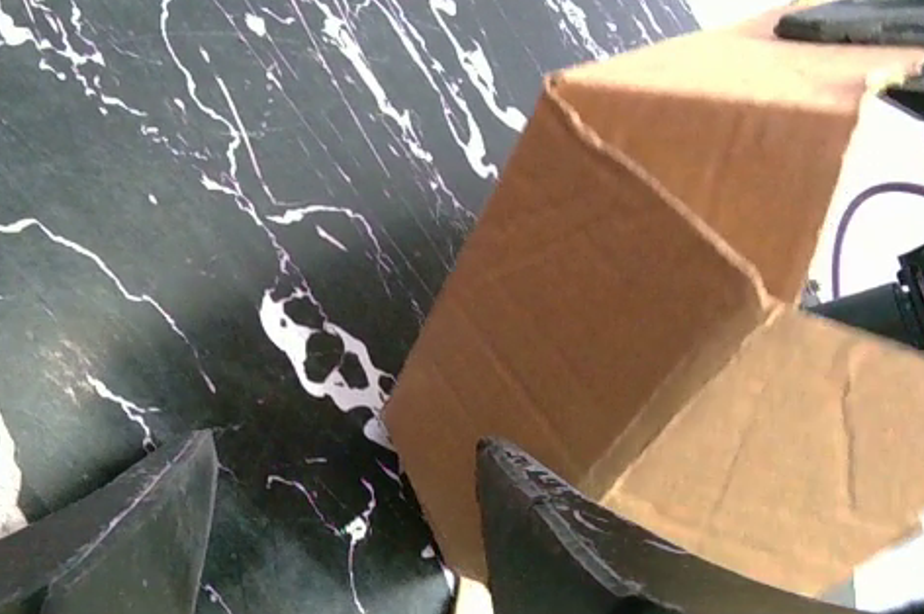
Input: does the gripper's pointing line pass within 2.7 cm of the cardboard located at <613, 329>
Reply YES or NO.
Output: NO
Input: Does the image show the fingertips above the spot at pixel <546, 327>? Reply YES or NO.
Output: NO
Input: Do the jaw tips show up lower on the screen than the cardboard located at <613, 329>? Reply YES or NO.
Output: YES
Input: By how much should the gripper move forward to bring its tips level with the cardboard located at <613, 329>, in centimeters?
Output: 0.8 cm
